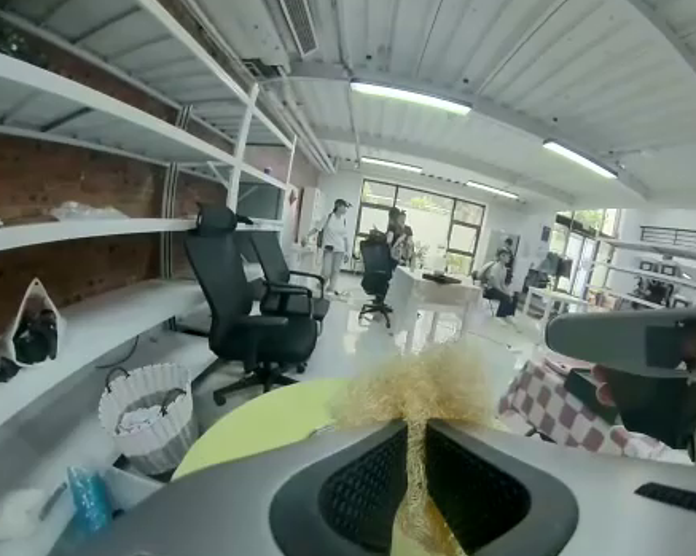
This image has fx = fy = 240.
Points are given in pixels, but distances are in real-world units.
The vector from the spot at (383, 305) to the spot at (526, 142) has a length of 3.20 metres.
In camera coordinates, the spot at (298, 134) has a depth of 3.65 metres.
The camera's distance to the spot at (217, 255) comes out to 1.32 metres.
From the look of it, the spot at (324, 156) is 4.72 metres from the camera.
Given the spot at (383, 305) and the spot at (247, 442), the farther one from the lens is the spot at (383, 305).
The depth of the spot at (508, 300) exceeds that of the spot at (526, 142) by 0.73 metres.
